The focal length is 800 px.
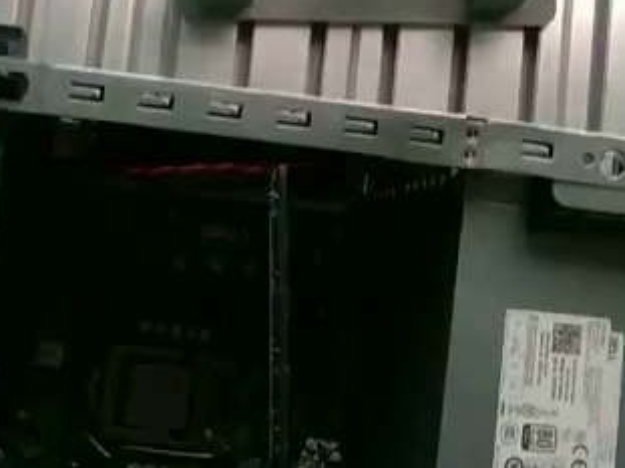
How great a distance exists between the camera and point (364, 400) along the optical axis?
1.284 ft

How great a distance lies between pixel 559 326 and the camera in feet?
0.933

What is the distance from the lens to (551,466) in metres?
0.283

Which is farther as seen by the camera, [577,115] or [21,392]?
[577,115]

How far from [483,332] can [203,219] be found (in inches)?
6.84

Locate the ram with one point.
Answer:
(278, 292)

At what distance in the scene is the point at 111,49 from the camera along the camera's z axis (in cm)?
41.0

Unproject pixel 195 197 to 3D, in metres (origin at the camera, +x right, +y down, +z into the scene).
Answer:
(-0.060, -0.019, 0.405)

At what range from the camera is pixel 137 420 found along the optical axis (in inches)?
15.53

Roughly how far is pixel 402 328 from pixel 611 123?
0.200 m

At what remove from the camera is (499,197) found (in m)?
0.281

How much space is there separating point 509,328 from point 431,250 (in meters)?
0.045

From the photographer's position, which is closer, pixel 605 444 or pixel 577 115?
pixel 605 444

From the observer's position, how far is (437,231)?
304mm

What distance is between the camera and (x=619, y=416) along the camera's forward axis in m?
0.287

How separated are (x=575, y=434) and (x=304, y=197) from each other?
0.182m

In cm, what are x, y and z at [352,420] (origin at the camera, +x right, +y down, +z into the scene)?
(1.9, 9.3, 40.9)

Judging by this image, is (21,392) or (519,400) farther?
(21,392)
